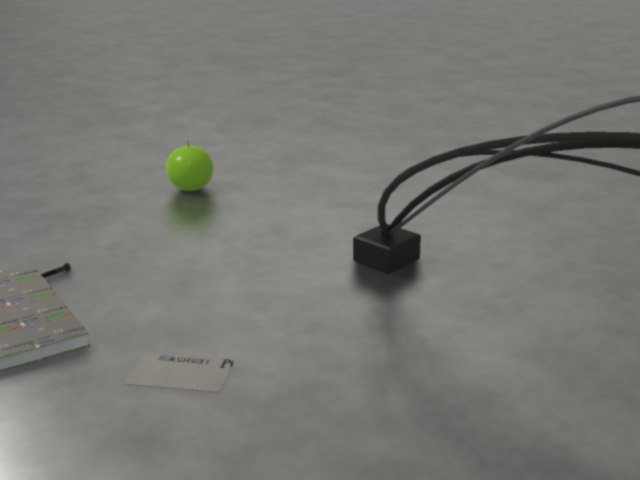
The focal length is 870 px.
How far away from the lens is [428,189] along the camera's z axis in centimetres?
89.7

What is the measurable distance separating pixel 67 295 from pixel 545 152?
0.511m

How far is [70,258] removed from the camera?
1014mm

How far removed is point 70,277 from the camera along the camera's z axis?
3.172 feet

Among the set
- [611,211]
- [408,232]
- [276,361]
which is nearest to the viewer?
[276,361]

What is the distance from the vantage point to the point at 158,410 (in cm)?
72.7

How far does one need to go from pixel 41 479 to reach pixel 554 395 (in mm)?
420

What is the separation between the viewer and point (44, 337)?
0.814m

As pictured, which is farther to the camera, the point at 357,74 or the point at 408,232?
the point at 357,74

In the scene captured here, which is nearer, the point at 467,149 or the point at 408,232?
the point at 467,149

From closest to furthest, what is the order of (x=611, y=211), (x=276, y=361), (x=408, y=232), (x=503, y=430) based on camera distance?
(x=503, y=430)
(x=276, y=361)
(x=408, y=232)
(x=611, y=211)

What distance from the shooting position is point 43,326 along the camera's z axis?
0.834m

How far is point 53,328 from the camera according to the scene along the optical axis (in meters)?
0.830

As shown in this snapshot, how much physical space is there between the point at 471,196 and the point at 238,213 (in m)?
0.319

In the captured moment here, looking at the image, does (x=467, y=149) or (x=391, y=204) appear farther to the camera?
(x=391, y=204)

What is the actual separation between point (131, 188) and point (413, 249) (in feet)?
1.502

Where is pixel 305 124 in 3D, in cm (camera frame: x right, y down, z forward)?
(-2.6, -20.4, 153.7)

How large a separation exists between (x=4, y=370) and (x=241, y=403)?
0.741 feet

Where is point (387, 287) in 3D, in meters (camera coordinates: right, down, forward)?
(0.073, 0.051, 0.936)

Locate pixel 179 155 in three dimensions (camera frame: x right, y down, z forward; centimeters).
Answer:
(-19.3, -11.6, 119.3)

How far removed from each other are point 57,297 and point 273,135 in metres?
0.659

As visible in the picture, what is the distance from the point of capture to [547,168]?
4.262 ft

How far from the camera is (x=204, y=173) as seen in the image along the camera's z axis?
119.8 cm
